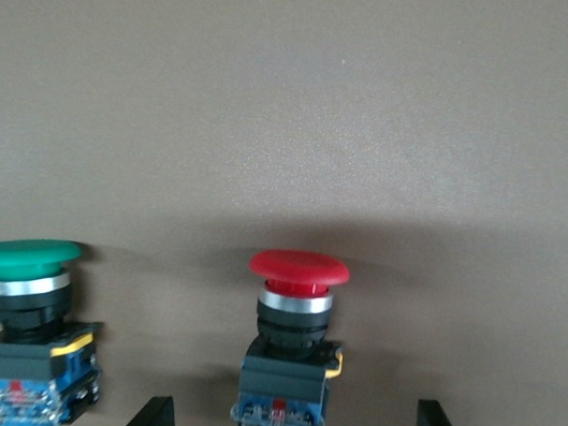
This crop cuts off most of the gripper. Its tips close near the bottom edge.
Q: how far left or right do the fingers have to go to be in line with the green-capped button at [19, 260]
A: left by 0.11 m
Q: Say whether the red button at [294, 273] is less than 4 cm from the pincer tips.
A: no
